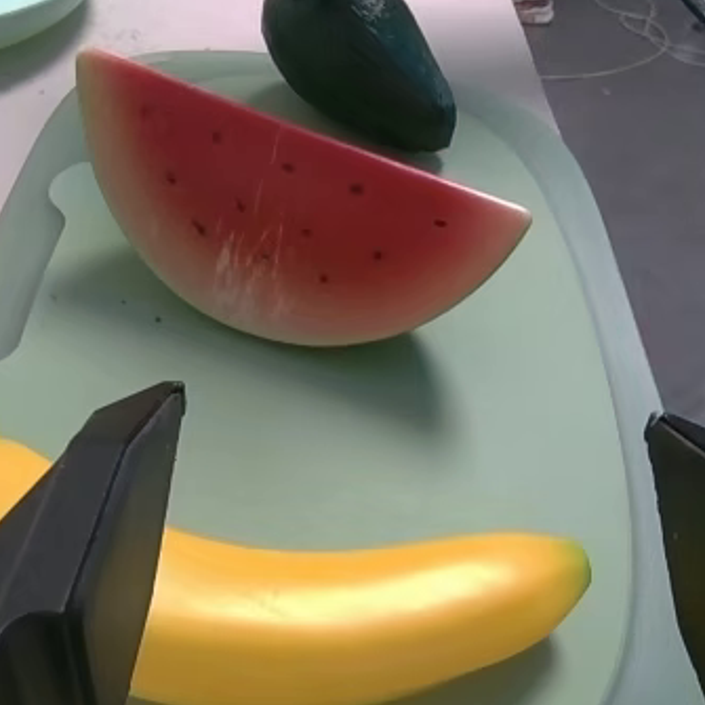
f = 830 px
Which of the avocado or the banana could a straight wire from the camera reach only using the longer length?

the avocado

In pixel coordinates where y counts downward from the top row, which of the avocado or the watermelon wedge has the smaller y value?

the avocado

